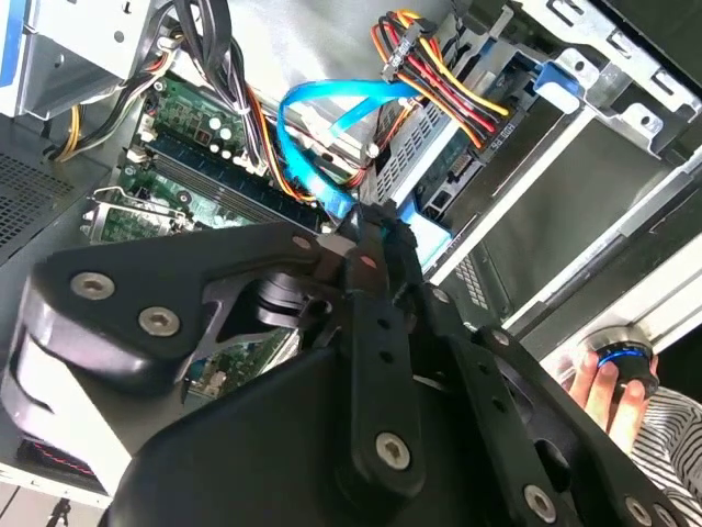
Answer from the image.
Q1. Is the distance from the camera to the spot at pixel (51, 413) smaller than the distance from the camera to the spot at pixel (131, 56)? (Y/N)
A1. Y

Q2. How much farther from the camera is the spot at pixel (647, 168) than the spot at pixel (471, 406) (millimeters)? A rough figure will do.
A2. 107

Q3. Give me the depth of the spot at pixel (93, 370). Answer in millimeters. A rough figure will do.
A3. 66

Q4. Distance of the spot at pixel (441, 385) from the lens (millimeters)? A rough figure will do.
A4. 94

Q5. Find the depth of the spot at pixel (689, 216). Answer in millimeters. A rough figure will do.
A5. 169

